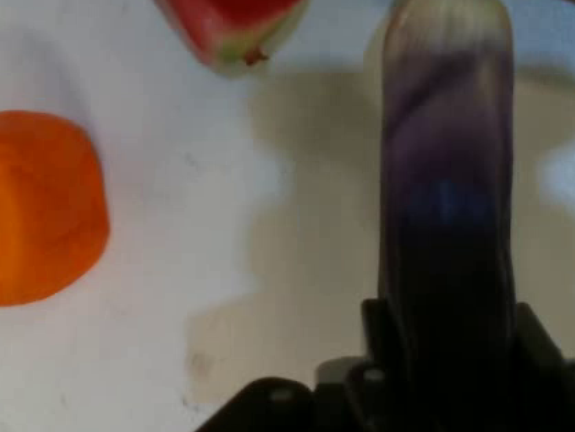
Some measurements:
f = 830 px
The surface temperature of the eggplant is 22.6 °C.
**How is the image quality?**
Soft and slightly blurry

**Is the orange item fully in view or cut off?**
It is cut off by the left edge of the photo.

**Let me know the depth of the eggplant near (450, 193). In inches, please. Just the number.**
6.2

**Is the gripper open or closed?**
Open, with its fingers apart

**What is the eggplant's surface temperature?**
The eggplant's surface temperature is 22.6 °C.

